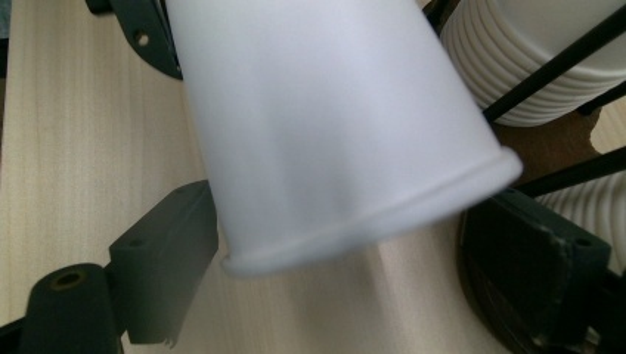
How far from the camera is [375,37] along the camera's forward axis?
0.070 metres

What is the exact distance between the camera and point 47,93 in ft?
0.504

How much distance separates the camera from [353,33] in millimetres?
69

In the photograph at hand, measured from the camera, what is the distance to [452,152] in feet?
0.221

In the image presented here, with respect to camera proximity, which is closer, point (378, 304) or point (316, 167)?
point (316, 167)

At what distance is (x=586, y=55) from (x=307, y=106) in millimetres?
95

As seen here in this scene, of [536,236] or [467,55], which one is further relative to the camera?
[467,55]

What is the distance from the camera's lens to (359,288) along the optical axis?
0.140 metres

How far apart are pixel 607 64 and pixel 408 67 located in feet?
0.311

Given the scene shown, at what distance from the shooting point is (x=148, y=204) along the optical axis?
5.59 inches

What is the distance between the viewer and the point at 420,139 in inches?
2.62

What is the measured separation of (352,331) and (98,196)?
125 millimetres

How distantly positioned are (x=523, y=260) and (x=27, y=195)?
186 mm

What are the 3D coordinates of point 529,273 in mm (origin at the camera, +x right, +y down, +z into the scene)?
(50, 22, 73)

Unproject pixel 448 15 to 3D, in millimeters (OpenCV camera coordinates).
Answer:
(73, -87, 172)

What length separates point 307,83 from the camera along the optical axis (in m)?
0.069

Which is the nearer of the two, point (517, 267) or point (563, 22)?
point (517, 267)

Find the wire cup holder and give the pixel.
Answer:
[545, 81]
